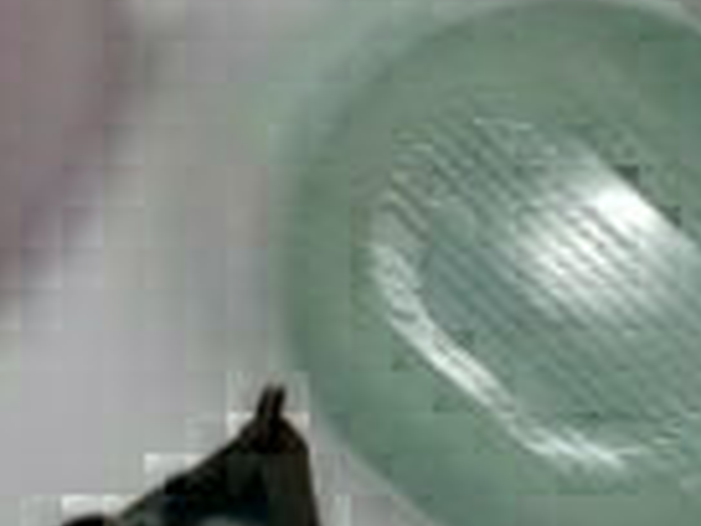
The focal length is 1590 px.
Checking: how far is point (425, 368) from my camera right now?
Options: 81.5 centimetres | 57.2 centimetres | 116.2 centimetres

57.2 centimetres

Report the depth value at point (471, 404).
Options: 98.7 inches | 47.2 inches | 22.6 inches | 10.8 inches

22.6 inches

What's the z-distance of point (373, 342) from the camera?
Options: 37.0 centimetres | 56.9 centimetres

56.9 centimetres

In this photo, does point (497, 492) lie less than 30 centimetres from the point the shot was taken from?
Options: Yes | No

No

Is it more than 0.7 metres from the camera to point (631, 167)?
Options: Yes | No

No

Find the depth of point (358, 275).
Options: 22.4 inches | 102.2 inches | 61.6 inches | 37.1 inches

22.4 inches

